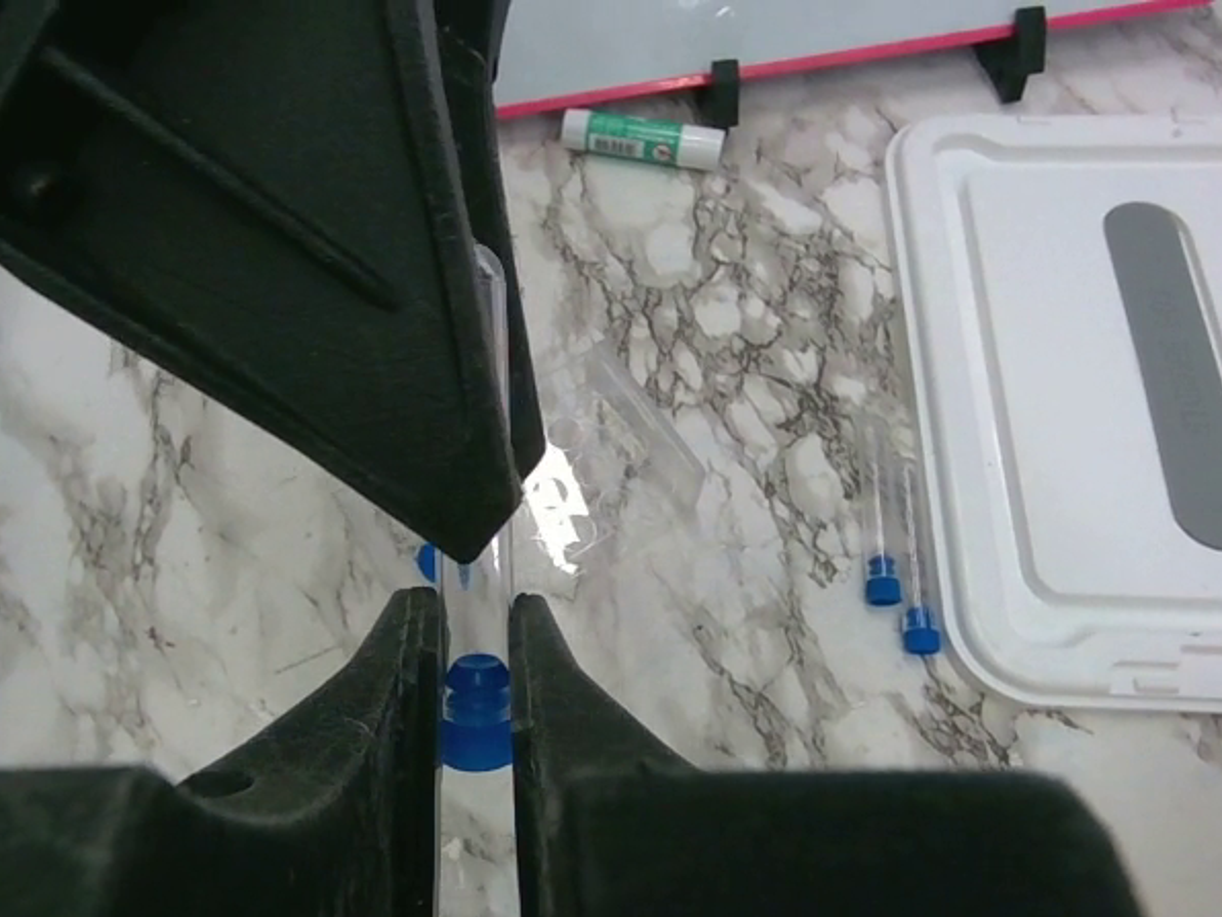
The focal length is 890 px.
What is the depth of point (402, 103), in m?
0.11
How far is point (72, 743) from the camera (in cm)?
36.6
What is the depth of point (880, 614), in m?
0.36
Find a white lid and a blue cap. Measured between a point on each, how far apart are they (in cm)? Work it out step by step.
White lid: at (1136, 251), depth ≈ 40.0 cm
Blue cap: at (478, 682), depth ≈ 12.5 cm
Gap across the image ≈ 32.0 cm
Depth gap = 40.0 - 12.5 = 27.5 cm
Distance = √(gap across the image² + depth gap²) = √(32.0² + 27.5²) = 42.2 cm
